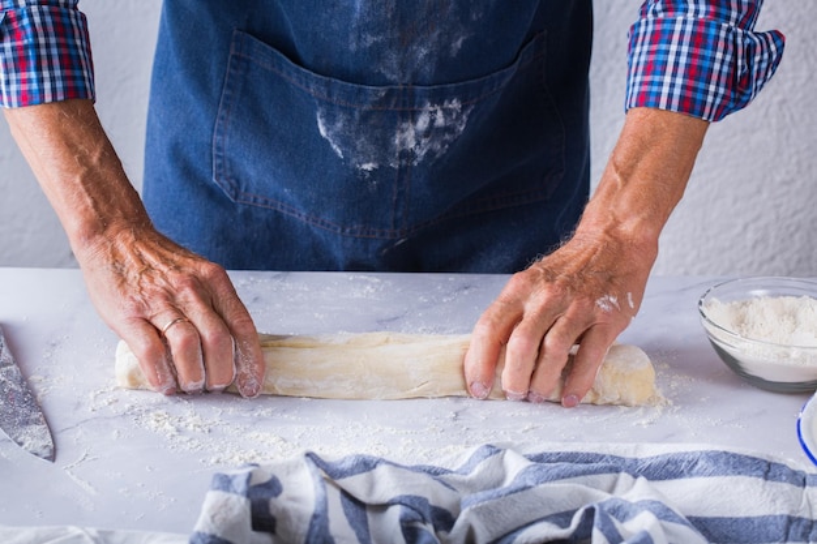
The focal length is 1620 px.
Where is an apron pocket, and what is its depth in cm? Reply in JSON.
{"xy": [383, 144], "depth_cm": 141.3}
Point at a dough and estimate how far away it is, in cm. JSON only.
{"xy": [405, 368], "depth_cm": 124.5}
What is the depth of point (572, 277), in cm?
127.4
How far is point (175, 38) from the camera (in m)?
1.451
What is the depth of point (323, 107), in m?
1.404
